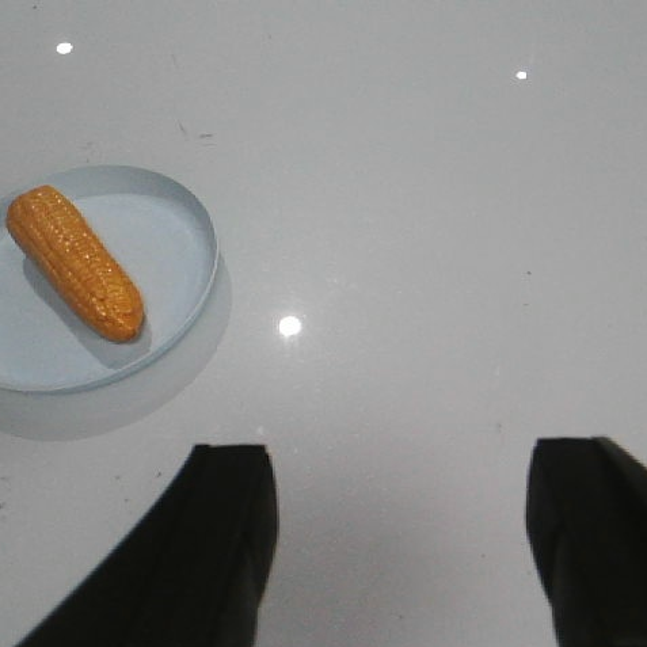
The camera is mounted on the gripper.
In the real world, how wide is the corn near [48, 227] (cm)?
3.9 centimetres
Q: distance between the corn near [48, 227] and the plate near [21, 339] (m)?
0.075 metres
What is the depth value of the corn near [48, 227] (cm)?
43.0 centimetres
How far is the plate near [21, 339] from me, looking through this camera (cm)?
43.4 centimetres
